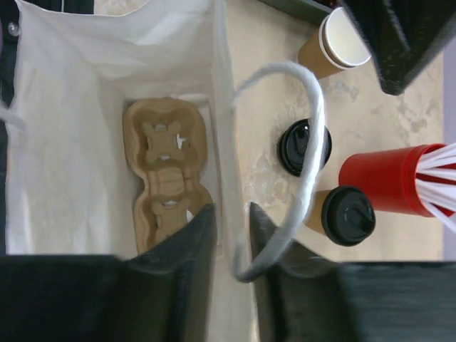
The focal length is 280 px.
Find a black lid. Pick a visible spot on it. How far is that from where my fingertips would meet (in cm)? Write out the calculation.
Where the fingertips would meet: pixel (231, 209), depth ≈ 14.9 cm
Black lid: pixel (347, 210), depth ≈ 39.4 cm
Forward = object depth - fingertip depth = 39.4 - 14.9 = 24.5 cm
Right of the fingertips ≈ 16.2 cm
Down from the fingertips ≈ 3.2 cm
Straight-line distance = sqrt(forward^2 + right^2 + down^2) = sqrt(24.5^2 + 16.2^2 + 3.2^2) = 29.5 cm
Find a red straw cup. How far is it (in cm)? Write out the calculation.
Location: (383, 174)
Edges: (385, 210), (393, 149)
Span in pixels = sqrt((393 - 385)^2 + (210 - 149)^2) = 62 px
Actual span ≈ 9.7 cm
Depth = focal length * actual span / span in pixels = 280 * 9.7 / 62 = 43.8 cm
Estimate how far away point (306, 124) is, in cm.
44.7
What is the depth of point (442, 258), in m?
0.60
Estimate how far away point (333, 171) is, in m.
0.51
